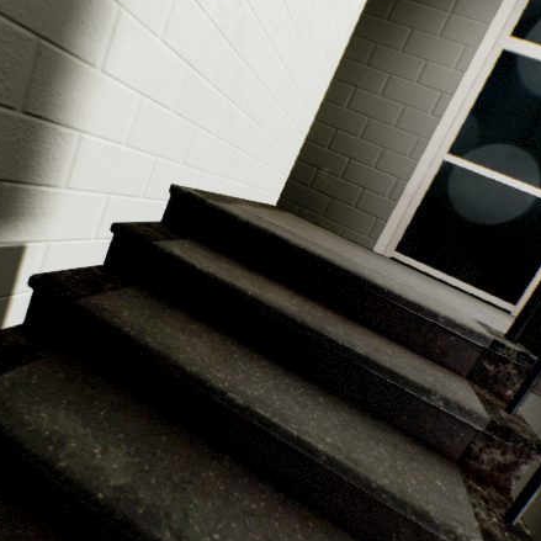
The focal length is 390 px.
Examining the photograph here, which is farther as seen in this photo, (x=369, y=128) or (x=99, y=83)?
(x=369, y=128)

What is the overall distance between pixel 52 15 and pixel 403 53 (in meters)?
2.84

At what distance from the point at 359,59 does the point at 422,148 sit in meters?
0.84

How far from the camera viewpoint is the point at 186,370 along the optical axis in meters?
1.03

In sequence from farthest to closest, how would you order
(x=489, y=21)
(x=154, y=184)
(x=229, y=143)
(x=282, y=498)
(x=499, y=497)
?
(x=489, y=21), (x=229, y=143), (x=154, y=184), (x=499, y=497), (x=282, y=498)

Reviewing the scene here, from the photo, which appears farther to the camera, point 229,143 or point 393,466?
point 229,143

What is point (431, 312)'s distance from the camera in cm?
143

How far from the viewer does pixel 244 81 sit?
1830mm

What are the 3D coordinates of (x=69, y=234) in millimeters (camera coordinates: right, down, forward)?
(-634, -111, 1207)

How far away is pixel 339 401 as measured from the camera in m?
1.24

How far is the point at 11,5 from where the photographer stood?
2.50 feet

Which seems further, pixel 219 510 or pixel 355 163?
pixel 355 163

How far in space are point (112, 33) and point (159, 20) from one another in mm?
198

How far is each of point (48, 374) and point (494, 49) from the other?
3.56 metres

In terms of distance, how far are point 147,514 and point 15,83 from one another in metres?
0.96

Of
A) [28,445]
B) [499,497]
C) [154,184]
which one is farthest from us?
[154,184]

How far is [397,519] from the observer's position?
37.8 inches

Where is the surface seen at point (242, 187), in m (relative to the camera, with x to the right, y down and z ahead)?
(-0.18, -0.51, 2.44)

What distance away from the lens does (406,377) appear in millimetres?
1188

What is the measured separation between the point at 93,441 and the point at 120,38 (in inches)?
40.7

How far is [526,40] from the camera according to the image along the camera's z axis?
3.00m

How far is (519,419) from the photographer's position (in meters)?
1.27

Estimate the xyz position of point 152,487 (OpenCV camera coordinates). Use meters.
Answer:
(-0.26, 0.48, 0.85)
